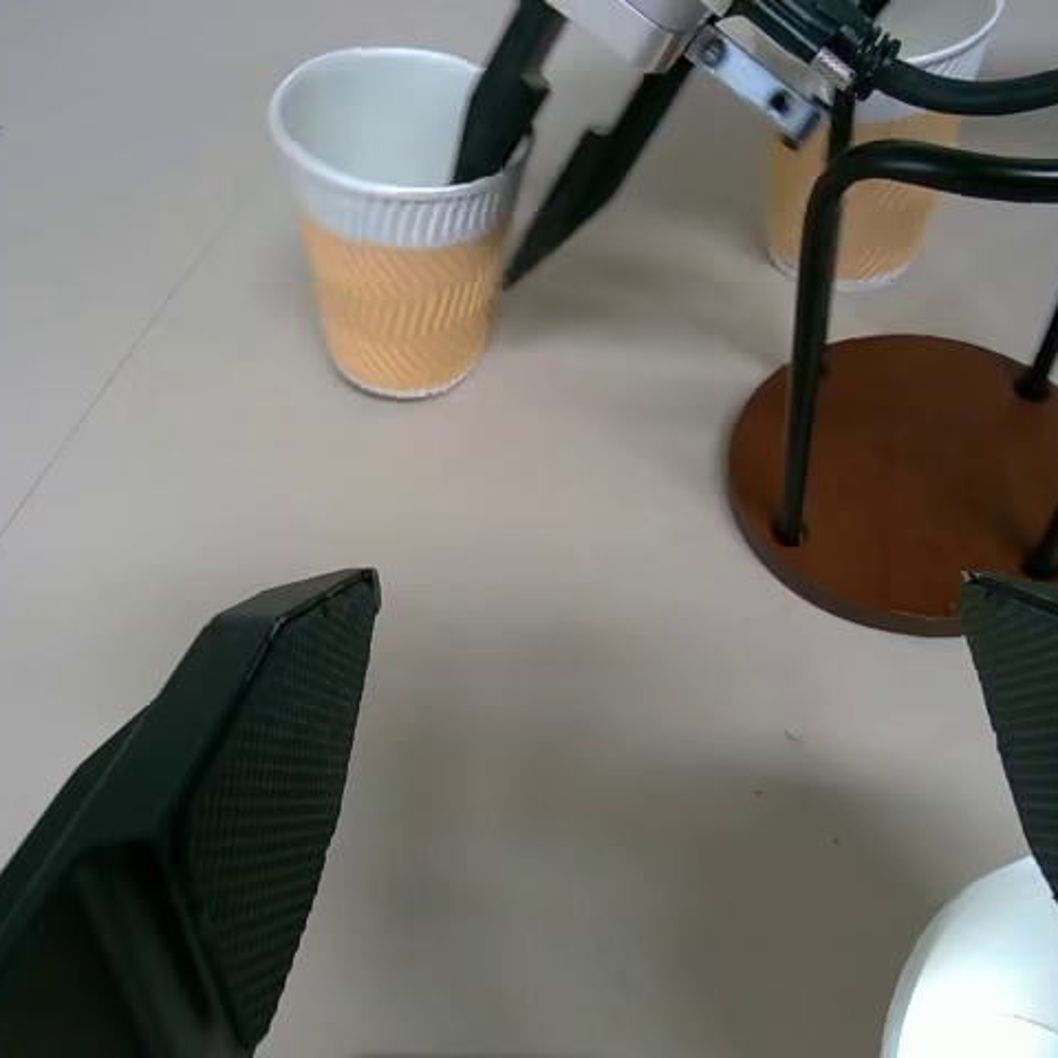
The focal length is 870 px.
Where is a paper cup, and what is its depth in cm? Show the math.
Position in the image: (404, 243)
Edges: (376, 48), (461, 377)
Size in pixels = sqrt((461 - 376)^2 + (377 - 48)^2) = 340 px
True size ≈ 10.3 cm
Distance from the camera = focal length * true size / size in pixels = 870 * 10.3 / 340 = 26.4 cm
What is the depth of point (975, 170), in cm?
14.2
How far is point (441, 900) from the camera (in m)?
0.208
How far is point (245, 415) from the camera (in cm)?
31.0
